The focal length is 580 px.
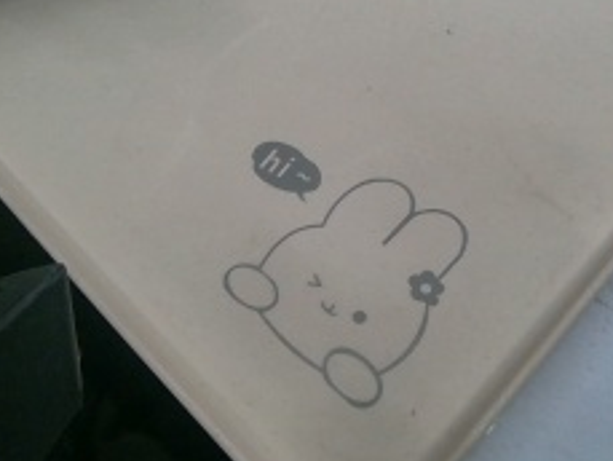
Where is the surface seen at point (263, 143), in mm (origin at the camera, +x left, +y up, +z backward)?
(17, 35, -234)

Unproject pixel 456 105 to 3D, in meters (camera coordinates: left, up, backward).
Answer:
(-0.058, 0.048, -0.228)

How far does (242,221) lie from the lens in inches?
8.51

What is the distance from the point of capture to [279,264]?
0.204 meters

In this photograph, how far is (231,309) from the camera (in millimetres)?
198

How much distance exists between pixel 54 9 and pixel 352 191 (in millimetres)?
197

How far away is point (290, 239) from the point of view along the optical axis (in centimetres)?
20.9

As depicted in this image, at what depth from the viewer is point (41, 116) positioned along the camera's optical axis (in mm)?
262

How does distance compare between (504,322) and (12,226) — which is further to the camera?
(12,226)

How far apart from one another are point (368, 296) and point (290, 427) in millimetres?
49

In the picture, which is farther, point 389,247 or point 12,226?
point 12,226

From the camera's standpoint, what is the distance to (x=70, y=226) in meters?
0.227

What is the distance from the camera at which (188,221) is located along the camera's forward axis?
22.0cm

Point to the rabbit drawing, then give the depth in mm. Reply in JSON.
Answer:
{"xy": [346, 285], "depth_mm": 196}

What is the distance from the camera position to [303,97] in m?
0.243

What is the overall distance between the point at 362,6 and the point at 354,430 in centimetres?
18.6

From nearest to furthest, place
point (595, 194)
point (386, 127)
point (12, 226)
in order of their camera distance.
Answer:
point (595, 194) → point (386, 127) → point (12, 226)

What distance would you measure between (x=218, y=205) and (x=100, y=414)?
0.085 metres
